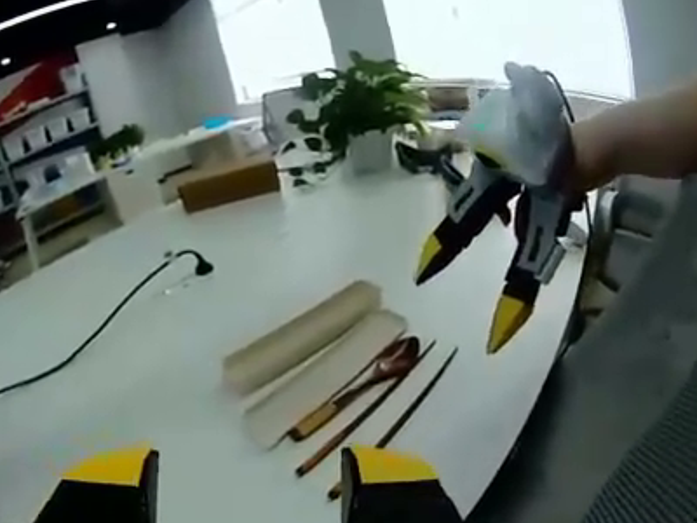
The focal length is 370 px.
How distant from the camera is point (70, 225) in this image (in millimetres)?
3754

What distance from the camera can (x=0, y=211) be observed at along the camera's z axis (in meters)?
3.320

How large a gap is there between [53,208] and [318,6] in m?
4.067

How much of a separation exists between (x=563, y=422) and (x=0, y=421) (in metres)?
0.747

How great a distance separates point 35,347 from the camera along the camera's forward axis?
0.499 m

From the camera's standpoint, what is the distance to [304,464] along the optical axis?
30.6 cm

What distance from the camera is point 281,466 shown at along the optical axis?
307 mm

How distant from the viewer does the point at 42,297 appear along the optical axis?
27.02 inches

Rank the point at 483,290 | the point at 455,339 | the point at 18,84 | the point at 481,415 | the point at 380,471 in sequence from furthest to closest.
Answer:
the point at 18,84, the point at 483,290, the point at 455,339, the point at 481,415, the point at 380,471

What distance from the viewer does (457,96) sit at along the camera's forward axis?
1938 mm

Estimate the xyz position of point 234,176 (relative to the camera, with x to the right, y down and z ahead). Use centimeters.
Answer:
(-32.9, -25.3, 103.4)

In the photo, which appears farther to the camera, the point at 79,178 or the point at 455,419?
the point at 79,178

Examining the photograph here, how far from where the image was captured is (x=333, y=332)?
18.45 inches

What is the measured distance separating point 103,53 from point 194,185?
195.21 inches

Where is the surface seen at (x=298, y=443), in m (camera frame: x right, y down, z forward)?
(-0.043, 0.179, 0.330)

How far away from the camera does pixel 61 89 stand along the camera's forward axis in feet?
11.957

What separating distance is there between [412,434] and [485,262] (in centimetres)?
34.6

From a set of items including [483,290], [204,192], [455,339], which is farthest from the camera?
[204,192]

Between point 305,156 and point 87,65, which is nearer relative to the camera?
point 305,156

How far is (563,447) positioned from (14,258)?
5101 millimetres

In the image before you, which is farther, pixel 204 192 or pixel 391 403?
pixel 204 192

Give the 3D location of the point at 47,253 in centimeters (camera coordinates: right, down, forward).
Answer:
(-322.3, -13.1, 303.8)

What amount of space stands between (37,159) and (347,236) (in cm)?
525.6
